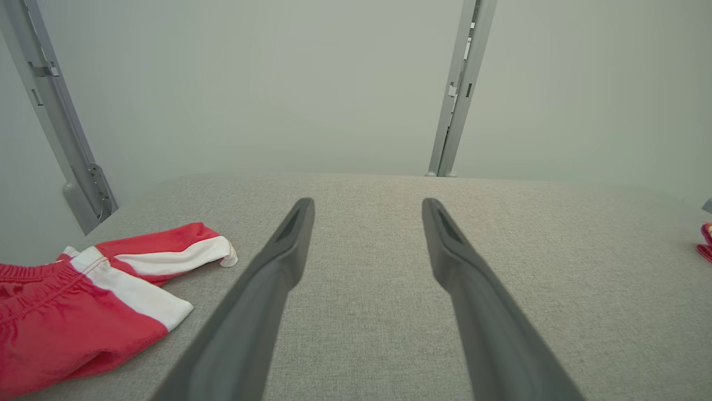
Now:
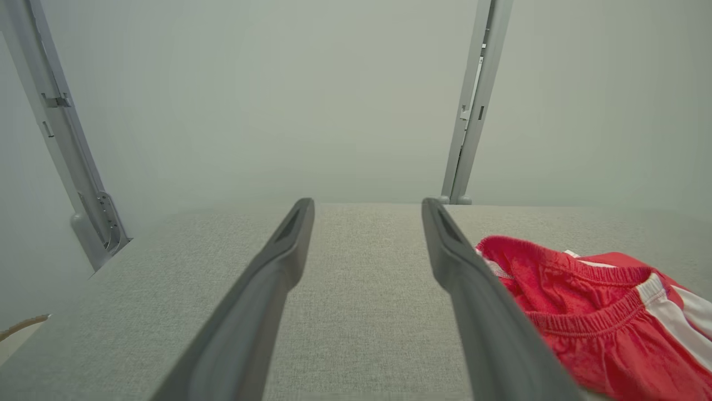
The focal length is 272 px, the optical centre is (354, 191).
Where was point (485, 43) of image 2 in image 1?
[474, 22]
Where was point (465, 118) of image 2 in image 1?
[453, 95]
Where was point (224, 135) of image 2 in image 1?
[214, 107]
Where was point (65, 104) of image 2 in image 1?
[53, 74]
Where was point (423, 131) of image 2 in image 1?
[412, 107]
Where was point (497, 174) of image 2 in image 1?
[483, 152]
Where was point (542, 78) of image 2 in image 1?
[528, 58]
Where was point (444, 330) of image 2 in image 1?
[418, 277]
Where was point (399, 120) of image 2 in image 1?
[388, 96]
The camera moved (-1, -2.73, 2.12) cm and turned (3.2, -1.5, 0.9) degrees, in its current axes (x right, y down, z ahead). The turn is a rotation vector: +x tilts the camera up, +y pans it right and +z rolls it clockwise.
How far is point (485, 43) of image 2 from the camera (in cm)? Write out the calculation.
Match in image 1: (474, 22)
Lens distortion: small
With the camera's turn undone = (474, 22) rotated by (-3.2, 1.5, -0.9) degrees = (476, 39)
Disparity in x = 476 - 485 = -9 px, too small to triangulate
Estimated depth ≈ 63.7 cm
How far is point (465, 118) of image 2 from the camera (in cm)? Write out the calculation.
Match in image 1: (453, 95)
Lens distortion: small
With the camera's turn undone = (453, 95) rotated by (-3.2, 1.5, -0.9) degrees = (458, 109)
Disparity in y = 109 - 118 = -9 px, too small to triangulate
Estimated depth ≈ 70.4 cm
